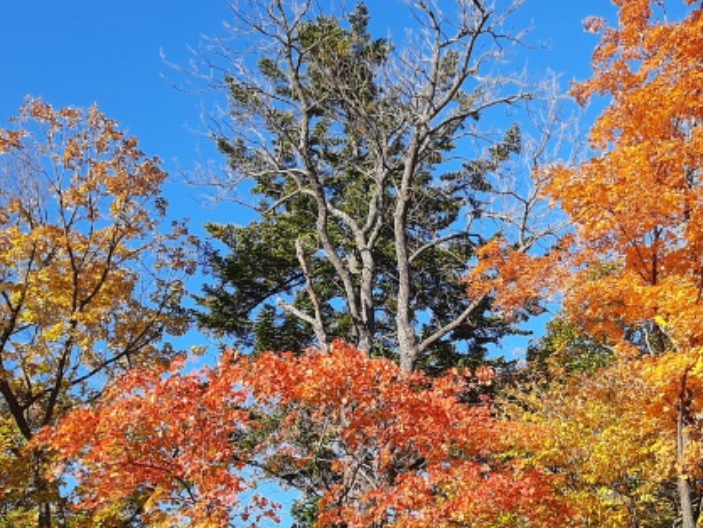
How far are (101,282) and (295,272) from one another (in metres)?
8.02

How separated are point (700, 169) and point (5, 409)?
545 inches

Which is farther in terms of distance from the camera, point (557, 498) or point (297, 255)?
point (297, 255)

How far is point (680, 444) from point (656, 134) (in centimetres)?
386

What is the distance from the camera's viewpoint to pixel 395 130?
68.5ft

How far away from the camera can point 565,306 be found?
1113 cm

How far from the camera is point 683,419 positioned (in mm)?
9570

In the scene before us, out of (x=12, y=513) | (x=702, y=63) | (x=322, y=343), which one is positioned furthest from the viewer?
(x=322, y=343)

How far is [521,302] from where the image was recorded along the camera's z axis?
1277cm

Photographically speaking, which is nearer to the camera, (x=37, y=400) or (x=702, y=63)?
(x=702, y=63)

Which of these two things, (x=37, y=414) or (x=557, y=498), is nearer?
(x=557, y=498)

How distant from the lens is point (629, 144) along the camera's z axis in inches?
400

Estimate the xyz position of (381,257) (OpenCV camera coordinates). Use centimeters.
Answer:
(90, -19, 2353)

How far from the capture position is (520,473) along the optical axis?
33.4ft

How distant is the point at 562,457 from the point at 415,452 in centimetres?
390

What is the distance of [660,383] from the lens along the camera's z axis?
9.17 meters

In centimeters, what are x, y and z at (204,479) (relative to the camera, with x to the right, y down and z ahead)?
(-151, 225, 871)

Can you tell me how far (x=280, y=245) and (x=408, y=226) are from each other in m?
3.64

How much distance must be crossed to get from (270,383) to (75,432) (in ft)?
6.76

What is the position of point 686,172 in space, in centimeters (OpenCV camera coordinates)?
(414, -112, 967)

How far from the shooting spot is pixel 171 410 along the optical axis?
342 inches

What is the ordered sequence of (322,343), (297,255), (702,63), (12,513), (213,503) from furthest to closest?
1. (297,255)
2. (322,343)
3. (12,513)
4. (702,63)
5. (213,503)

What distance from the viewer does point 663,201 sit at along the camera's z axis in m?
9.42
